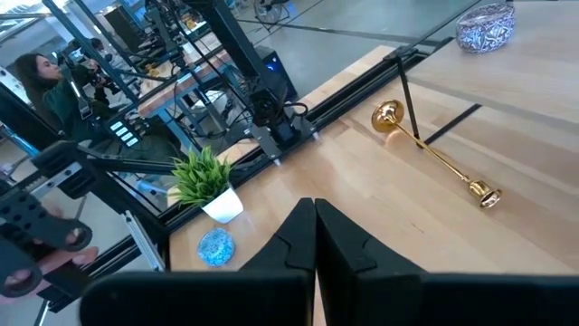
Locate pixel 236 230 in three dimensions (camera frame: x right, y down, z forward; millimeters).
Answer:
(-100, 136, 573)

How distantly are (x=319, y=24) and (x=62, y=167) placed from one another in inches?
162.33

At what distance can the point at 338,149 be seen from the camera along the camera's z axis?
23.87 inches

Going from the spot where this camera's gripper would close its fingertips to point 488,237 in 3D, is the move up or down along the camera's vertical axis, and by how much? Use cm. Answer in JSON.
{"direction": "down", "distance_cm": 7.5}

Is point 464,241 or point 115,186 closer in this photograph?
point 464,241

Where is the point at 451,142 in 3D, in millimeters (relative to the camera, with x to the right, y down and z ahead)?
(271, -30, 483)

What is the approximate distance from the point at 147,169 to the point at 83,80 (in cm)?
176.2

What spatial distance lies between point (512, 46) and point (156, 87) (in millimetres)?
1847

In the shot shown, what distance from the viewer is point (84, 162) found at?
0.534 m

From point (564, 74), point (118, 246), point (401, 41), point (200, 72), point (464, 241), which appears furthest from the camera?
point (401, 41)

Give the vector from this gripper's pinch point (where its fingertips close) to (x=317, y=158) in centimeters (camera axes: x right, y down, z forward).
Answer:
(5.2, -2.4, 50.9)

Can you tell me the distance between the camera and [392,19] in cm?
309.3

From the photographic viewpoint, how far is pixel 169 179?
555 mm

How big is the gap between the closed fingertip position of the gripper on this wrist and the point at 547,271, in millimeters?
339

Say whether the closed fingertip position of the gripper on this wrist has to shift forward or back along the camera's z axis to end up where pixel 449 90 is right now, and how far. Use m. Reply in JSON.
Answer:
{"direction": "forward", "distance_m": 0.251}

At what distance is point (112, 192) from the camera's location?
22.65 inches

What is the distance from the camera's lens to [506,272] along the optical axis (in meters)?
0.320

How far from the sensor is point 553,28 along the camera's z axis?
1.144 feet

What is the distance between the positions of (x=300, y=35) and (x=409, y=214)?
4077 mm

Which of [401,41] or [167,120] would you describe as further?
[401,41]

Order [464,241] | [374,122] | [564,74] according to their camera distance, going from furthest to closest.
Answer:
1. [374,122]
2. [464,241]
3. [564,74]

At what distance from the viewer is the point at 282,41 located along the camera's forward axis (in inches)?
169.10

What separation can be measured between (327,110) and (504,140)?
371mm

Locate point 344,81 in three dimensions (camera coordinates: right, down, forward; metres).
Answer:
(0.154, -0.218, 0.806)

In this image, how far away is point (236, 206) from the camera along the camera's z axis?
587 millimetres

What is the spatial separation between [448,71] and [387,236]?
237 mm

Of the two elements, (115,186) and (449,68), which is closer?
(449,68)
